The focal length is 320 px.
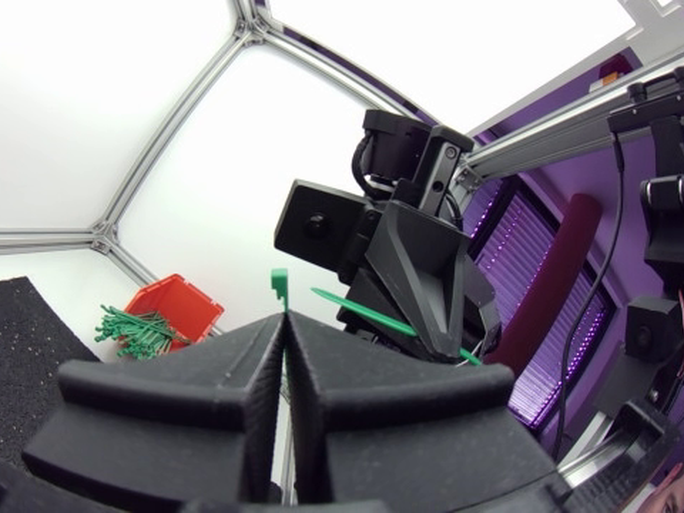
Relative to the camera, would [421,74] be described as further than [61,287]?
Yes

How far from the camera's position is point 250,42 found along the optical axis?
0.724 m

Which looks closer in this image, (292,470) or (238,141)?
(292,470)

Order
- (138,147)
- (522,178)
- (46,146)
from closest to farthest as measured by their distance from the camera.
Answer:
(46,146) < (138,147) < (522,178)

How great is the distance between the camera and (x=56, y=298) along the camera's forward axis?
16.49 inches

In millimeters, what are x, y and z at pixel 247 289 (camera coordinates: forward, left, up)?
(794, 238, -87)

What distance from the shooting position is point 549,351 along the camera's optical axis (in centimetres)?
275.9

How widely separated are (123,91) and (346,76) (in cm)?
55.3

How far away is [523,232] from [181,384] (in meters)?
3.123

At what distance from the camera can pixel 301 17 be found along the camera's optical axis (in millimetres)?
605

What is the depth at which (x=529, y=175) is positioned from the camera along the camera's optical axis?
2.266 meters

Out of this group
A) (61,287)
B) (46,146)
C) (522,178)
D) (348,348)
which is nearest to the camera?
(348,348)

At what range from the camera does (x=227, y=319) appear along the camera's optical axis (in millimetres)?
794

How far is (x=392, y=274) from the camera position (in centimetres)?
13.5

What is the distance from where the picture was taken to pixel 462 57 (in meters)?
0.485

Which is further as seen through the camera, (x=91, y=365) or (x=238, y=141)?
(x=238, y=141)

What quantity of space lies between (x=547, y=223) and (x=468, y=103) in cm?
259.9

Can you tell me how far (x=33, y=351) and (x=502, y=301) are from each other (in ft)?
10.032

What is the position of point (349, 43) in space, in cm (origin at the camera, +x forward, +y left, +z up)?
(62.6, -3.7, 48.2)

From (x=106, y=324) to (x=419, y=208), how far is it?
447 mm

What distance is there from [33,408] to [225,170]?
0.688 metres

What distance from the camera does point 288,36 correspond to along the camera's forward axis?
0.788 meters

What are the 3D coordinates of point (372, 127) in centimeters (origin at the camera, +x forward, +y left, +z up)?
(22.9, -2.5, 9.5)
